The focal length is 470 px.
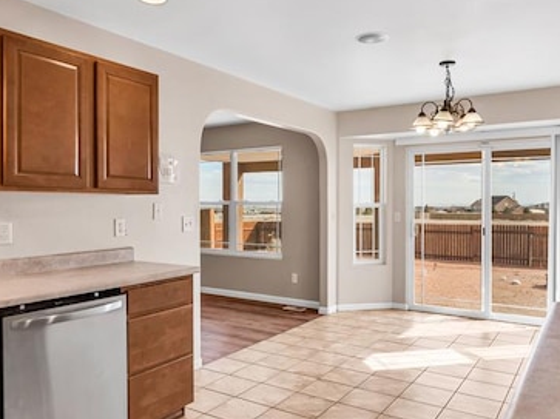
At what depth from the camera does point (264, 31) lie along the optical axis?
10.5ft

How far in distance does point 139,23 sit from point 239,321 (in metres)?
3.45

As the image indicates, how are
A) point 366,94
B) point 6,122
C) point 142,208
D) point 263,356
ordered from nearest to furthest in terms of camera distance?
point 6,122 → point 142,208 → point 263,356 → point 366,94

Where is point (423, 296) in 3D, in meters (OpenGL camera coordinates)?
(1.78, -1.08, -5.87)

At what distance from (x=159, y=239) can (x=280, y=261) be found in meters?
2.97

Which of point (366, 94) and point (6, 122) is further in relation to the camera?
point (366, 94)

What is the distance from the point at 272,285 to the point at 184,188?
300 centimetres

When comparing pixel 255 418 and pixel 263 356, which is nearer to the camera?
pixel 255 418

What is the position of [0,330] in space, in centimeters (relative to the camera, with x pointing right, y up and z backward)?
(-116, -50, -197)

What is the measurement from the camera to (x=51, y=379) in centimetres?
214

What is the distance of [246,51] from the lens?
11.7 ft

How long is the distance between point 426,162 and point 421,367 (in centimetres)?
273

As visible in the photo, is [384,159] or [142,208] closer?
[142,208]

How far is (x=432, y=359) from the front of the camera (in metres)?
4.06

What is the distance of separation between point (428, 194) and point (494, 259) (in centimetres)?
105

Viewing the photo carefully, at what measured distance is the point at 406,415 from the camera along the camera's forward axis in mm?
3015

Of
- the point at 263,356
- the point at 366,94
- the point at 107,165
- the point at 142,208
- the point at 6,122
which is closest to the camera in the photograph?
the point at 6,122

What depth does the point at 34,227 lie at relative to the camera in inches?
108

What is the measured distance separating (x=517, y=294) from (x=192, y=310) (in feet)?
13.2

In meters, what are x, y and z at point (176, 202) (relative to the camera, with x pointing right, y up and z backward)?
(-0.79, 0.05, -3.64)

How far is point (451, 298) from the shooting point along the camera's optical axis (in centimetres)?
572

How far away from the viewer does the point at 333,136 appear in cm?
581

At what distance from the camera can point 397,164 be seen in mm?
5925
